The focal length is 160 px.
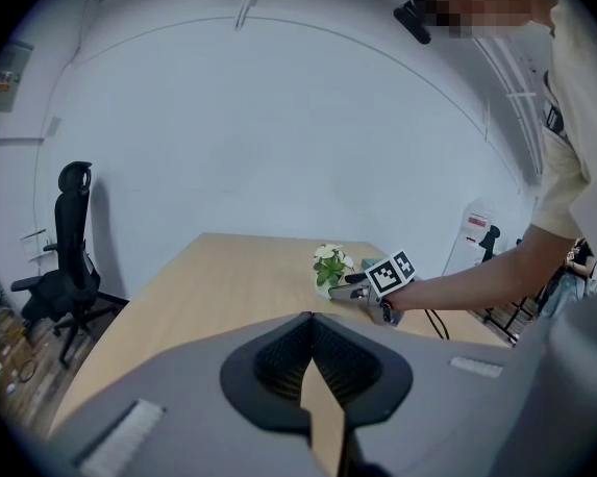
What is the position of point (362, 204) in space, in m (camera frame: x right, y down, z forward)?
(0.400, -0.216, 0.938)

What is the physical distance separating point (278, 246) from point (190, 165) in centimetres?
64.3

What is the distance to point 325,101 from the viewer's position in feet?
2.308

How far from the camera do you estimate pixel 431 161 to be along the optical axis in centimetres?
91.6

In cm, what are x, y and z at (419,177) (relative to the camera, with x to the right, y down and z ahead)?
(89.2, -46.0, 94.2)

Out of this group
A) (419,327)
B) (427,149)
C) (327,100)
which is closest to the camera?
(419,327)

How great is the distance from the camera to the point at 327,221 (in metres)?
0.937

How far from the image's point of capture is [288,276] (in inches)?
20.03

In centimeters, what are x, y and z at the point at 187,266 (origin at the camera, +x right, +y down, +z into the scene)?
(-37.2, 9.1, 46.6)

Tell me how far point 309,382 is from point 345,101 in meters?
1.175

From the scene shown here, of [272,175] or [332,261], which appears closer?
[332,261]

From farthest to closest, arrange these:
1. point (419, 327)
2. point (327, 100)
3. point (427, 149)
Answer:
point (427, 149), point (327, 100), point (419, 327)

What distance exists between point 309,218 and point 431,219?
3.568 ft

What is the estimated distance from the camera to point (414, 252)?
1.162m

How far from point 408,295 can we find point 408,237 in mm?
1051

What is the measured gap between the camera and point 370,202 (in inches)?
37.10

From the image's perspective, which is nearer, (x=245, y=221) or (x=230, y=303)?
(x=230, y=303)

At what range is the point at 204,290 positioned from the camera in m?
0.379

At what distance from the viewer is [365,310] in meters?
0.380

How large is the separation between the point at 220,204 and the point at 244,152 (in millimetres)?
303

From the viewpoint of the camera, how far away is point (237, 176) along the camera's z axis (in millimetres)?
774

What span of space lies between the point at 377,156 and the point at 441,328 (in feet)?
3.118
